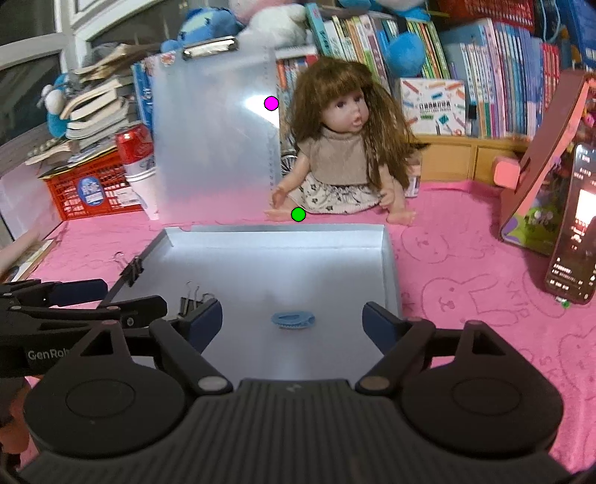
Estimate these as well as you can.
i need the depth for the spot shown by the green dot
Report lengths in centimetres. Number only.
39.9
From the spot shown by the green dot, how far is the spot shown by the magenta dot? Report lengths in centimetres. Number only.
18.3
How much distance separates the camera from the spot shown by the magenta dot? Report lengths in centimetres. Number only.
40.0
